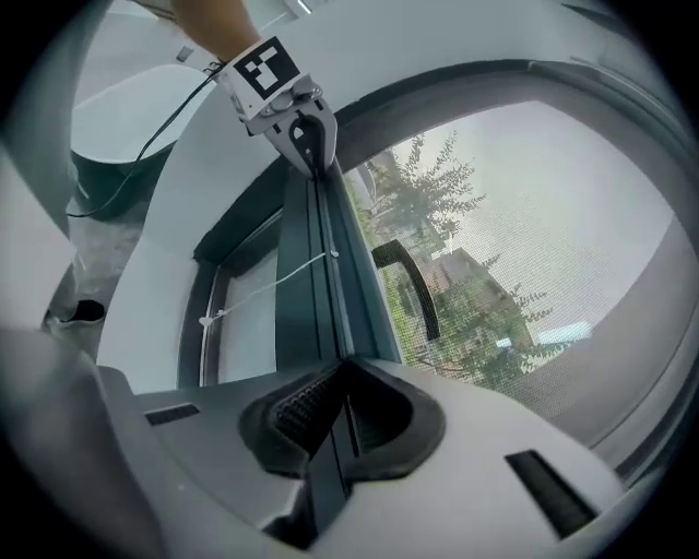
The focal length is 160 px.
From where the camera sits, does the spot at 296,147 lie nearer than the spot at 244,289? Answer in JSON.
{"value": true}
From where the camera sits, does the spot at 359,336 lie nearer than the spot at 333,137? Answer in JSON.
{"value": true}
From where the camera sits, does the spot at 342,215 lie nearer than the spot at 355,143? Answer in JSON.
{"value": true}
